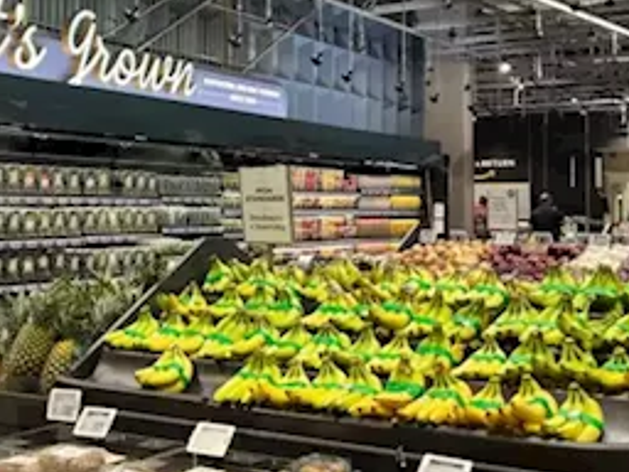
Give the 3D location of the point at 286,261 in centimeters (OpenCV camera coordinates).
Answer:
(-15, 13, 604)

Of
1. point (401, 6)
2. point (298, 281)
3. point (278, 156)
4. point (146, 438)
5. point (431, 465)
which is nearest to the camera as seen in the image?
point (431, 465)

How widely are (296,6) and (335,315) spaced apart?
39.5 ft

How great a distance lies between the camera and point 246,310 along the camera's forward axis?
4336 mm

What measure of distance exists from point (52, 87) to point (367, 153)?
611cm

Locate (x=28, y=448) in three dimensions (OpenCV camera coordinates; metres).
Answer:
(-0.95, 0.71, 3.79)

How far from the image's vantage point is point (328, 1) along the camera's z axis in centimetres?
1576

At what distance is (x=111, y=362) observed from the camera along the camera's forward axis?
14.0ft

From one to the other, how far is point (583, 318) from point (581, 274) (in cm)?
168

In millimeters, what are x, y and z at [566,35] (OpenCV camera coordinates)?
(4390, -3518, 20343)

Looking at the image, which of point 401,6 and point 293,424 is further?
point 401,6

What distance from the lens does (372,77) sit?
1760cm

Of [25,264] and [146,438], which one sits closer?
[146,438]

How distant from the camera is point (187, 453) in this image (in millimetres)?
3696

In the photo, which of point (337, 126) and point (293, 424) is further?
point (337, 126)

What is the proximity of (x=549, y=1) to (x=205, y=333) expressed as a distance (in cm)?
988

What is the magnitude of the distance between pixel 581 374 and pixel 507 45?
1888 cm

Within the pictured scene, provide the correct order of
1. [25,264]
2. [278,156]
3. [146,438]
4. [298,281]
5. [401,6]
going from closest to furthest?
[146,438] < [298,281] < [25,264] < [278,156] < [401,6]

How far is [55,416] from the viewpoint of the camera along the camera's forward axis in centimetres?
402

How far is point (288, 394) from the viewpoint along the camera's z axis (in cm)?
363

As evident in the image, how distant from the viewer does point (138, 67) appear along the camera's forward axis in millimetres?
10928

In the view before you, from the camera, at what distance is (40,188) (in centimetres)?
1001

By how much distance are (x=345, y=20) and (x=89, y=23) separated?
719 centimetres
